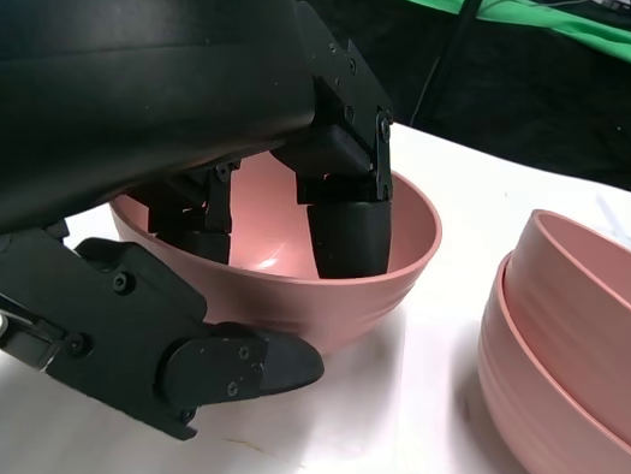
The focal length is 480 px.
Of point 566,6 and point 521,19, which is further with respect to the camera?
point 566,6

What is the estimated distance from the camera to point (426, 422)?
0.178 metres

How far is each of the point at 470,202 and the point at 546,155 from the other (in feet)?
1.579

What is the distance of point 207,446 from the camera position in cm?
14.6

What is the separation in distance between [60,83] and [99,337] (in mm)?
42

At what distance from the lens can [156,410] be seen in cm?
9.0

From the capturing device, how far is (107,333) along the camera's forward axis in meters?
0.081

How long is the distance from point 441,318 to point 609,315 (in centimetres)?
11.8

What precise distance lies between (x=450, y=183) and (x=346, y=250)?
262 mm

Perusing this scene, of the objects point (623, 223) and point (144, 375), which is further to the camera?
point (623, 223)

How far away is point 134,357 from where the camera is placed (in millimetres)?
85

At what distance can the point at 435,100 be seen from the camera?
2.363 ft

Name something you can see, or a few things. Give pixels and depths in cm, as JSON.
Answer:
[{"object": "bowl", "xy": [329, 286], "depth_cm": 12.7}]

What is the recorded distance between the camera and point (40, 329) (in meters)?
0.074

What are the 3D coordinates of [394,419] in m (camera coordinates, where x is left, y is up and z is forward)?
(-0.030, -0.068, 0.176)

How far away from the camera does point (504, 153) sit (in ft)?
2.520

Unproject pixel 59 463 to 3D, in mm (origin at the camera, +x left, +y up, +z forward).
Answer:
(71, -63, 130)

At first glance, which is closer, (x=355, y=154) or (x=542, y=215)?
(x=355, y=154)
